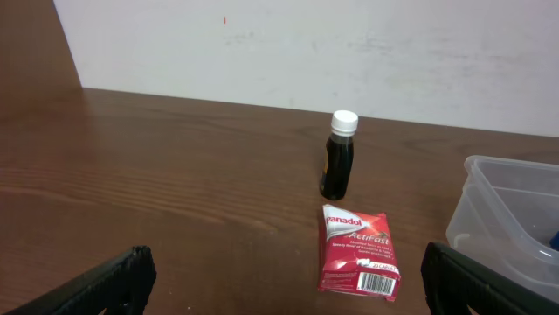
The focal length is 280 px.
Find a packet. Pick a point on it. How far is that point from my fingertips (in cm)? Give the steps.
Where the fingertips would meet: at (278, 258), depth: about 9.5 cm
Packet: at (360, 272), depth: about 24.9 cm
Ahead = object depth - fingertip depth = 24.9 - 9.5 = 15.4 cm
Right of the fingertips: about 7.0 cm
Down from the fingertips: about 6.7 cm
Distance = sqrt(ahead^2 + right^2 + down^2) = sqrt(15.4^2 + 7.0^2 + 6.7^2) = 18.2 cm
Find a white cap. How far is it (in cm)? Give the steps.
Pixel: (344, 118)
Edges: (332, 120), (356, 125)
Apparent span = sqrt((356 - 332)^2 + (125 - 120)^2) = 25 px
Physical span: about 2.7 cm
Depth = focal length * physical span / apparent span = 280 * 2.7 / 25 = 30.2 cm
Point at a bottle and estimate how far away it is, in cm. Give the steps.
Pixel: (338, 162)
Edges: (332, 200), (345, 110)
Apparent span = sqrt((345 - 332)^2 + (200 - 110)^2) = 91 px
Physical span: about 11.7 cm
Depth = focal length * physical span / apparent span = 280 * 11.7 / 91 = 36.0 cm
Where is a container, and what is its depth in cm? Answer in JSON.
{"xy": [503, 227], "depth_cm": 22.0}
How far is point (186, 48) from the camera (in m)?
0.571
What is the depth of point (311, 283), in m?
0.270
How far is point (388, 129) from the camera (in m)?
0.553
